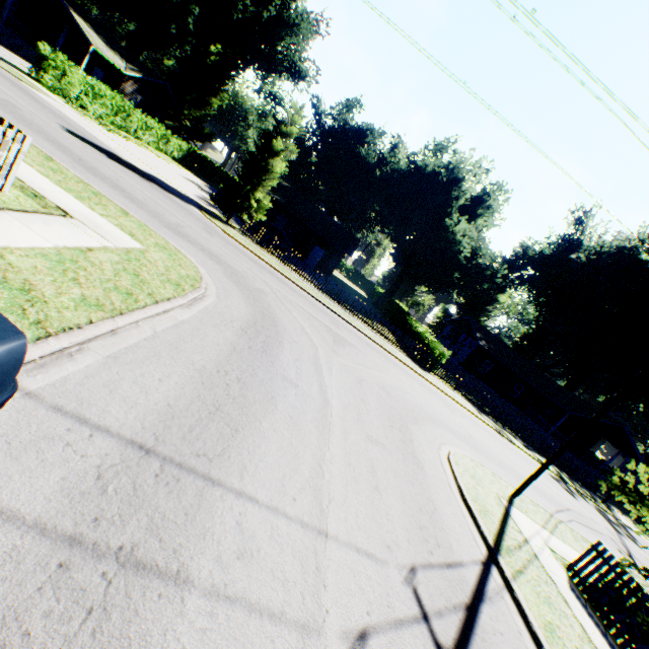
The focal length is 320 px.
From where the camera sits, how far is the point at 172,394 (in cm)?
493

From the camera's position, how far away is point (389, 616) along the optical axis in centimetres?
407

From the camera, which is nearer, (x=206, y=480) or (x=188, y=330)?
(x=206, y=480)

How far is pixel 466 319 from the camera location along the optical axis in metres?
43.9

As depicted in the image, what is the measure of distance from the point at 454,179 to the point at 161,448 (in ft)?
136

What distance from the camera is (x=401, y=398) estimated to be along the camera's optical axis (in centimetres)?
1322

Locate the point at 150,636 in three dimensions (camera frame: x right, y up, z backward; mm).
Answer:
(-1347, -2415, -2514)

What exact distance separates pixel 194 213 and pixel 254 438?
1643 cm

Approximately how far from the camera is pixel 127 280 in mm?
6758

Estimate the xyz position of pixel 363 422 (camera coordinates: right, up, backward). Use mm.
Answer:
(1046, -2622, -8695)

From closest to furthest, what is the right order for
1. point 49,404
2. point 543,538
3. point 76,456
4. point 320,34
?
point 76,456 → point 49,404 → point 543,538 → point 320,34

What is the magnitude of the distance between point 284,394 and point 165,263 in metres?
5.09

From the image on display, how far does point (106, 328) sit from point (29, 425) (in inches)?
82.9

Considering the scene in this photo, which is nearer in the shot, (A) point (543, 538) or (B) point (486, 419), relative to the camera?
(A) point (543, 538)

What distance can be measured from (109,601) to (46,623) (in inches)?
15.4

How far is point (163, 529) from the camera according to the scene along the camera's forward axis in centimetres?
323

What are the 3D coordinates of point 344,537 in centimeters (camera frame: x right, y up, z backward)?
(29, -309, -469)

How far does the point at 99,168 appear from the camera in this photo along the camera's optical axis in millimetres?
13320

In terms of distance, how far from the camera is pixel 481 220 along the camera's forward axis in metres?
41.5

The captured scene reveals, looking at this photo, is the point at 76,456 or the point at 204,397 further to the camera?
the point at 204,397

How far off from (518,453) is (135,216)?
2357 cm

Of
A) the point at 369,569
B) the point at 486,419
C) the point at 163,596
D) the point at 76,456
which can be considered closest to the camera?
the point at 163,596

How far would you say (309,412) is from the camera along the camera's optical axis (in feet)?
23.7
